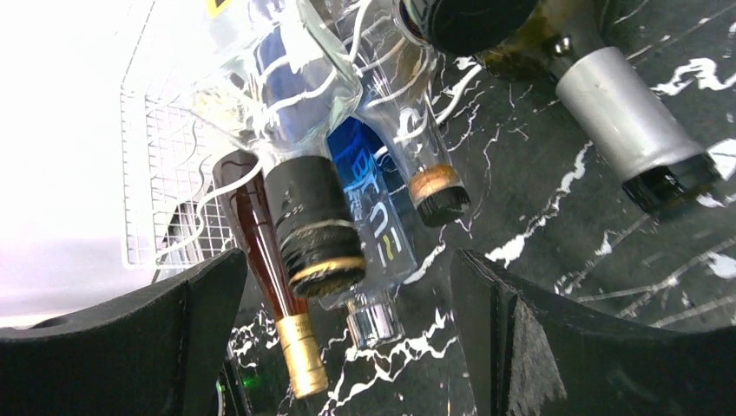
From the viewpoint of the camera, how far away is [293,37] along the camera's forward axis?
14.6 centimetres

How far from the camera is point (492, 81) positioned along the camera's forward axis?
9.95 inches

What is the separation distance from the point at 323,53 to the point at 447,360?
0.21m

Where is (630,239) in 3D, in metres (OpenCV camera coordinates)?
(0.133, 0.014, 0.190)

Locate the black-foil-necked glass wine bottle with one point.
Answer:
[310,224]

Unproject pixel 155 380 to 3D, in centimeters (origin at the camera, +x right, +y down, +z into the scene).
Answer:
(-4.7, 3.7, 8.3)

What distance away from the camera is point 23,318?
627 millimetres

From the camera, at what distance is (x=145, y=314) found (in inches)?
3.17

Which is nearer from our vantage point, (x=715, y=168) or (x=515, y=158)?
(x=715, y=168)

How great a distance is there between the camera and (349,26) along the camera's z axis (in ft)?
0.62

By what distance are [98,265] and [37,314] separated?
0.14 m

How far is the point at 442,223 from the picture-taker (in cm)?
21.3

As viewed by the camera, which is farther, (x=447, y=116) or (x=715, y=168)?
(x=447, y=116)

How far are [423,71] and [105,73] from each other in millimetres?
404

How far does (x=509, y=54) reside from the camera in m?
0.19

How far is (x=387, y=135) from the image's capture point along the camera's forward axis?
231 millimetres

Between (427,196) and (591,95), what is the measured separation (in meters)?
0.09

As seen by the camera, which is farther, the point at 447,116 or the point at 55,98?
the point at 55,98
